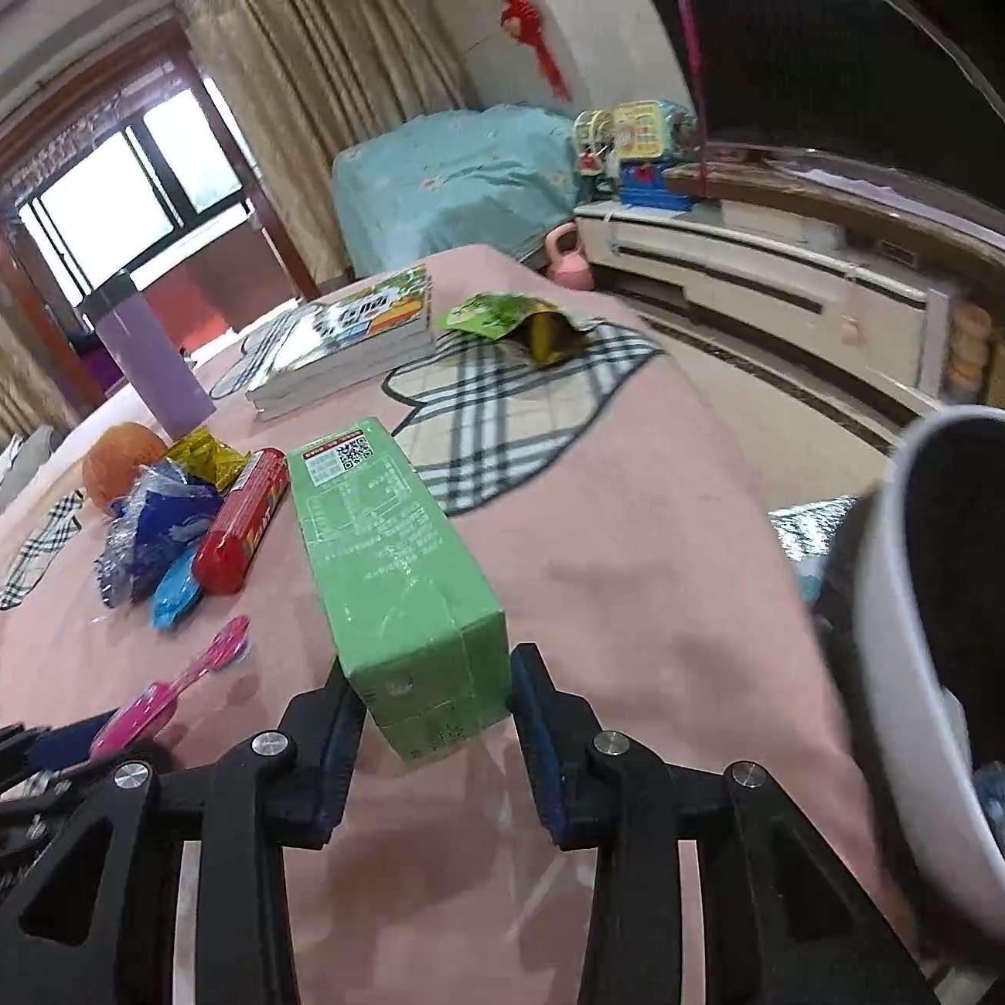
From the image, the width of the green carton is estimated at 31 mm.
